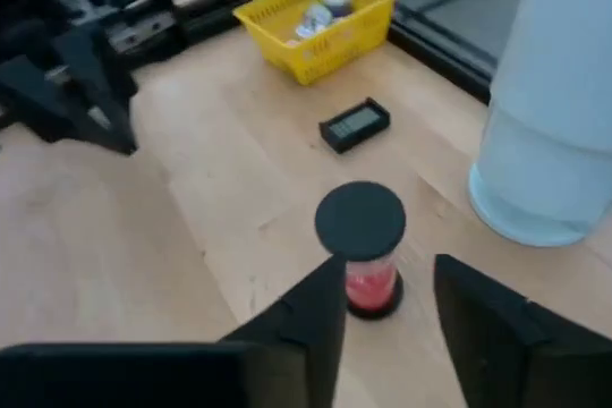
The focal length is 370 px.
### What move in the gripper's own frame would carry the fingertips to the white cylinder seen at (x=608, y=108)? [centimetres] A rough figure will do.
right 11 centimetres, up 4 centimetres and forward 9 centimetres

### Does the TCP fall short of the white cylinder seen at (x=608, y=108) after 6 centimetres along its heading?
yep

